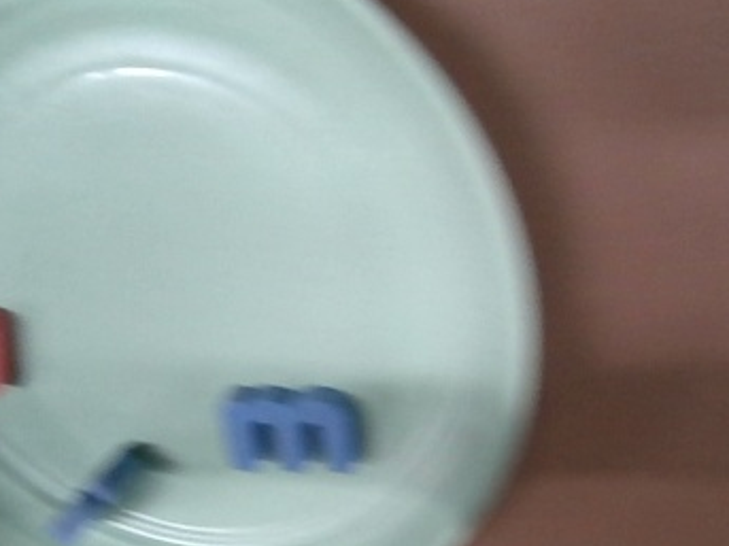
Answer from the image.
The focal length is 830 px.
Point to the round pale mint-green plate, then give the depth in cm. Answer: (x=160, y=92), 21.4 centimeters
